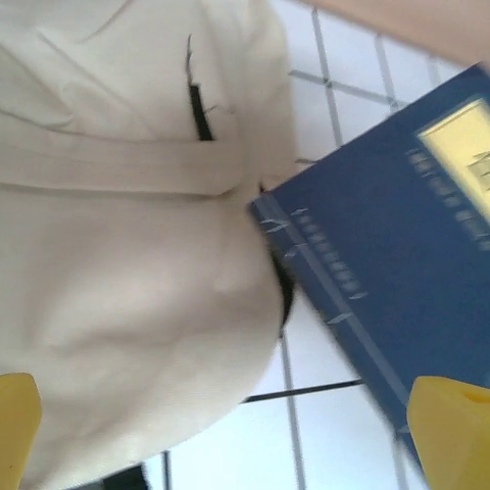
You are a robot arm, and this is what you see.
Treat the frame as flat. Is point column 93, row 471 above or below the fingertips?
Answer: below
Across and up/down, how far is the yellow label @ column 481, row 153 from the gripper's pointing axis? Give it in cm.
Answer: 11.7 cm to the right; 3.0 cm up
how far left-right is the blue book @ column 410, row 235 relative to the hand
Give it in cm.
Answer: 8.3 cm to the right
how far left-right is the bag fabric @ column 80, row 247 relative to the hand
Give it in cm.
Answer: 8.9 cm to the left
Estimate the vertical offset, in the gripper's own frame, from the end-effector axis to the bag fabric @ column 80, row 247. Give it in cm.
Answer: 4.0 cm down
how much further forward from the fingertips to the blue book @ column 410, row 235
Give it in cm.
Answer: 9.4 cm
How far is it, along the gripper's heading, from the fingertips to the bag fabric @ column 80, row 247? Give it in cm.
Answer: 15.6 cm
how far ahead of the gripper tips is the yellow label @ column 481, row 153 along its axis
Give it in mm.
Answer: 113 mm
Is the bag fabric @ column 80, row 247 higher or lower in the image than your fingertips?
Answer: higher
